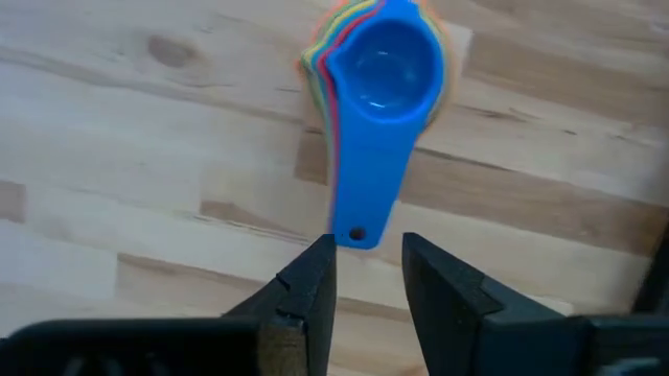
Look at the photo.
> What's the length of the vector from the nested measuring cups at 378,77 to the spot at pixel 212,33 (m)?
0.13 m
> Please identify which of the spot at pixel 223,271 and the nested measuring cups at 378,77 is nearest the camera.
the nested measuring cups at 378,77
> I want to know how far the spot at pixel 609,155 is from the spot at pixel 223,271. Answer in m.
0.32 m
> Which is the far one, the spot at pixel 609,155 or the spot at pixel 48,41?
the spot at pixel 609,155
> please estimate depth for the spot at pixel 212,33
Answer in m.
0.23 m
